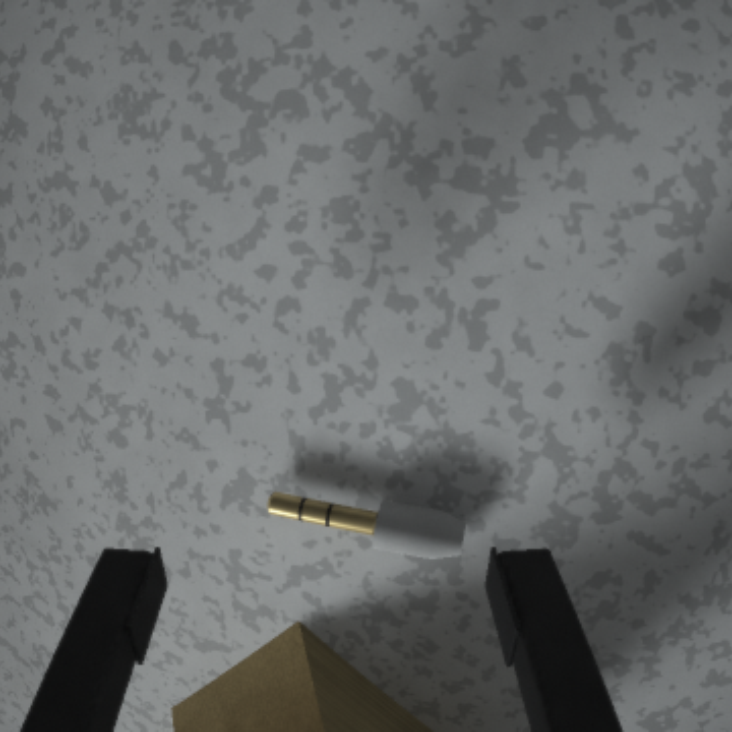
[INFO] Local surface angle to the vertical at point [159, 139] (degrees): 90°
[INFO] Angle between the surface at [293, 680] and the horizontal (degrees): 53°
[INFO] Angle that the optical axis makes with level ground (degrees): 70°
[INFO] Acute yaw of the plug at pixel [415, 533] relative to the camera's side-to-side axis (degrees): 5°
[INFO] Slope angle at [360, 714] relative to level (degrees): 90°
